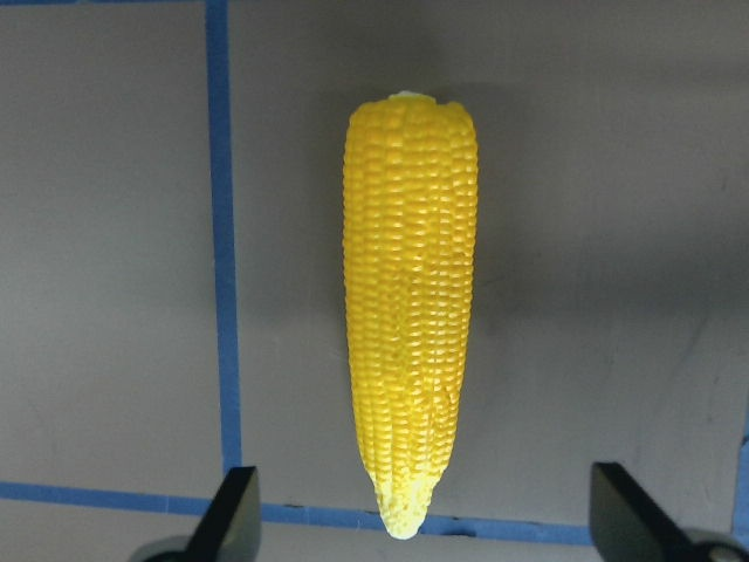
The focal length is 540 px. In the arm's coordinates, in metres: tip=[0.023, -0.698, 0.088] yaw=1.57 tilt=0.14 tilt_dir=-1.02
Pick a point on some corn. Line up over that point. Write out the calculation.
Corn: pixel (410, 160)
Spot straight below the gripper: (424, 411)
Gap right in the picture ≈ -0.006 m
Gap up in the picture ≈ 0.094 m
Picture right, in the arm's axes = (cos(yaw), sin(yaw)) = (cos(1.57), sin(1.57)) = (0.001, 1.000)
Picture up, in the arm's axes = (-sin(yaw), cos(yaw)) = (-1.000, 0.001)
Move = gap right × picture right + gap up × picture up = -0.006 × (0.001, 1.000) + 0.094 × (-1.000, 0.001) = (-0.094, -0.006) m
Target = tip + move = (0.023, -0.698) + (-0.094, -0.006) = (-0.071, -0.704) m
Length of the move = √((-0.094)² + (-0.006)²) = 0.094 m
Lined up before the move (within 0.02 m)? 0.094 ≥ 0.02, so no
